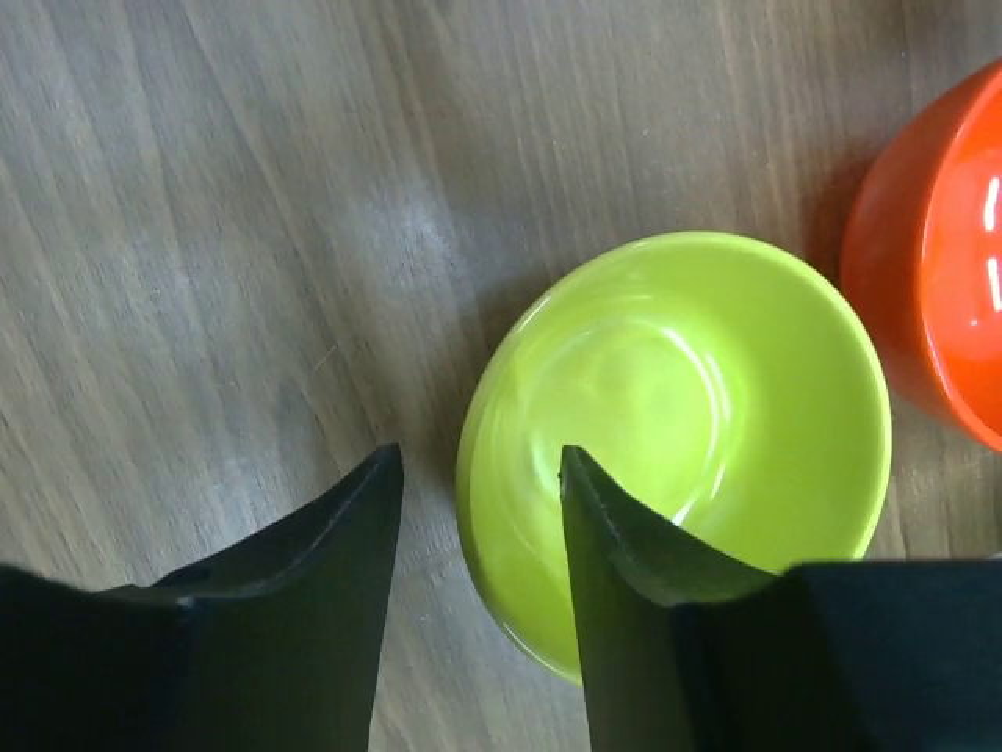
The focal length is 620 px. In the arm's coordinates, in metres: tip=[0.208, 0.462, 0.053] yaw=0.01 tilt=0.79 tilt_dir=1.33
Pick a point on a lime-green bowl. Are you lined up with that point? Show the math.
Lime-green bowl: pixel (708, 367)
Where the gripper would land if it went straight down: (456, 433)
Offset right in the image ≈ 0.074 m
Offset up in the image ≈ 0.018 m
Image right, in the arm's axes = (cos(yaw), sin(yaw)) = (cos(0.01), sin(0.01)) = (1.000, 0.010)
Image up, in the arm's axes = (-sin(yaw), cos(yaw)) = (-0.010, 1.000)
Move = offset right * image right + offset up * image up = 0.074 * (1.000, 0.010) + 0.018 * (-0.010, 1.000) = (0.074, 0.019) m
New position = tip + move = (0.208, 0.462) + (0.074, 0.019) = (0.282, 0.481) m
Distance to move = sqrt(0.074^2 + 0.019^2) = 0.076 m
Lined up (within 0.02 m)? 0.076 >= 0.02, so no
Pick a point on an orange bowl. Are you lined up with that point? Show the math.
Orange bowl: pixel (924, 234)
Where the gripper would land if it went straight down: (456, 433)
Offset right in the image ≈ 0.102 m
Offset up in the image ≈ 0.053 m
Image right, in the arm's axes = (cos(yaw), sin(yaw)) = (cos(0.01), sin(0.01)) = (1.000, 0.010)
Image up, in the arm's axes = (-sin(yaw), cos(yaw)) = (-0.010, 1.000)
Move = offset right * image right + offset up * image up = 0.102 * (1.000, 0.010) + 0.053 * (-0.010, 1.000) = (0.101, 0.054) m
New position = tip + move = (0.208, 0.462) + (0.101, 0.054) = (0.309, 0.516) m
Distance to move = sqrt(0.101^2 + 0.054^2) = 0.115 m
Lined up (within 0.02 m)? 0.115 >= 0.02, so no
